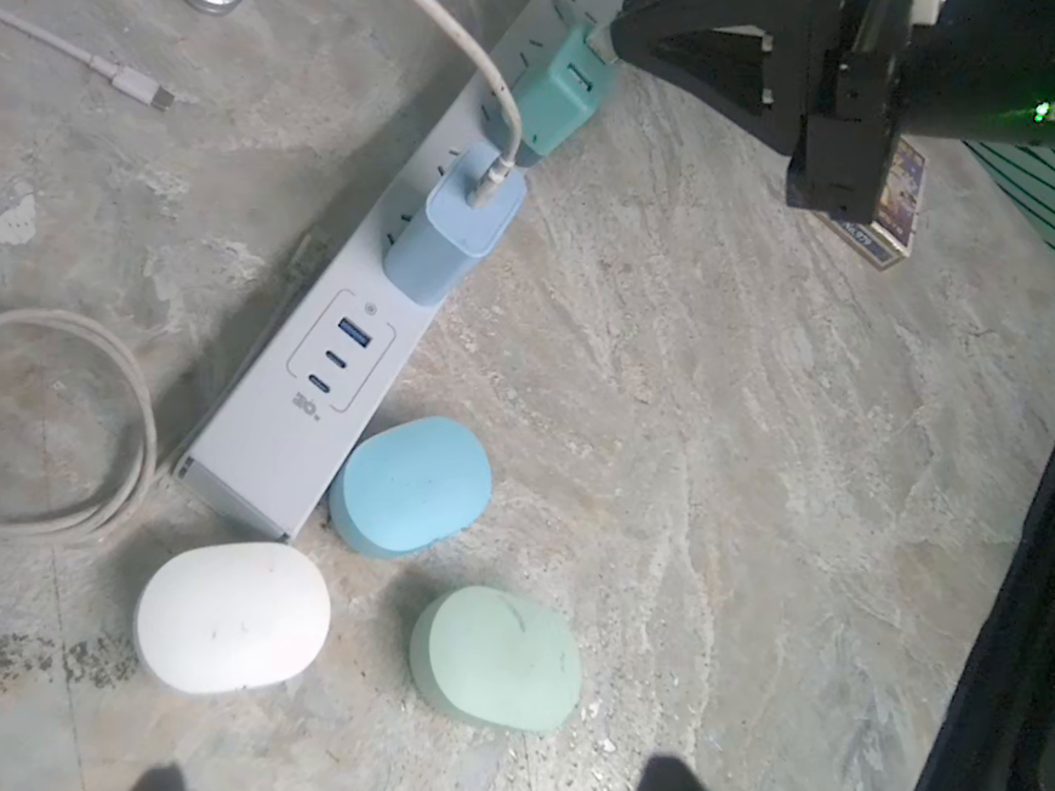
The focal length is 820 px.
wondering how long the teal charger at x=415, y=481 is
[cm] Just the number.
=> 6.1
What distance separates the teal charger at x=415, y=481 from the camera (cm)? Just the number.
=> 28.7
